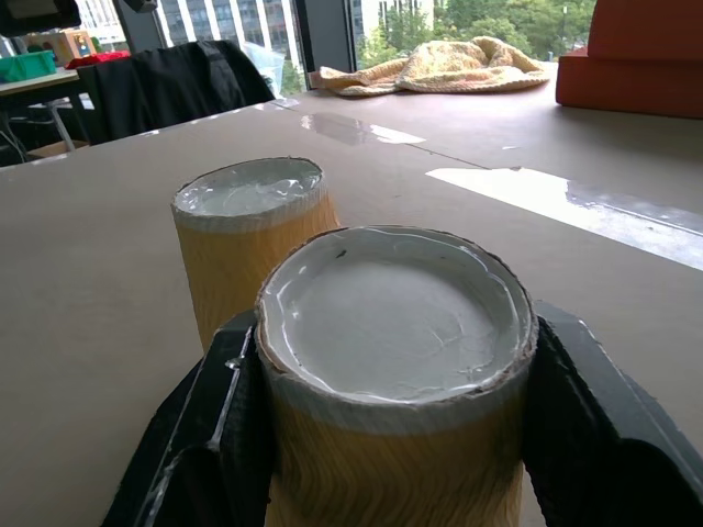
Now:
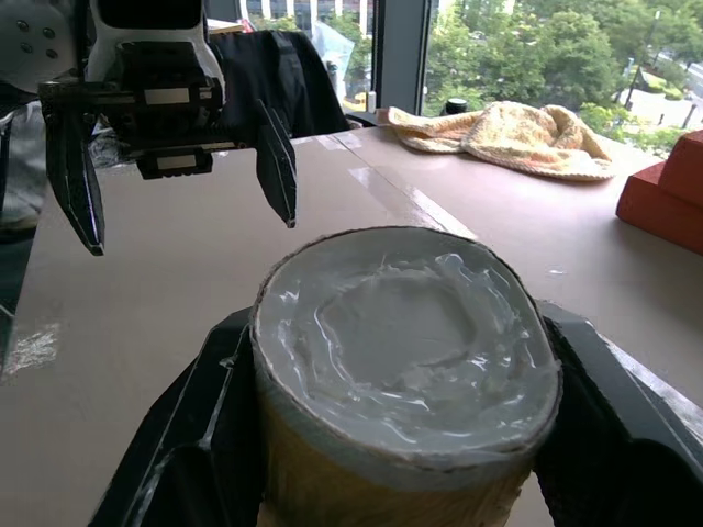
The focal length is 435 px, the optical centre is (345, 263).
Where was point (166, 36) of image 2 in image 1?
out of view
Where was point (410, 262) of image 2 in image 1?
moved
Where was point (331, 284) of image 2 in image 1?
moved
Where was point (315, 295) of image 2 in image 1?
moved
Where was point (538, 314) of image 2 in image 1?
on the gripper
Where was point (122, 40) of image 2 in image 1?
out of view
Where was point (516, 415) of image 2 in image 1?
on the gripper
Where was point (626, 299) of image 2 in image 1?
[584, 150]
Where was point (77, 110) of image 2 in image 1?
out of view
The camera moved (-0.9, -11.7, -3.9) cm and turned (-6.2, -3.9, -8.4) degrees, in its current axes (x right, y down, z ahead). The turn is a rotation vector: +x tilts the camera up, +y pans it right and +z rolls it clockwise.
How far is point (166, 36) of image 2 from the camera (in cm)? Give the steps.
Match in image 1: out of view, so can't triangulate
Depth ≈ 19.2 cm
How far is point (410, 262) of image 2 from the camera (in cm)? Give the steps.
Match in image 1: it moved, so can't triangulate
Depth ≈ 8.3 cm
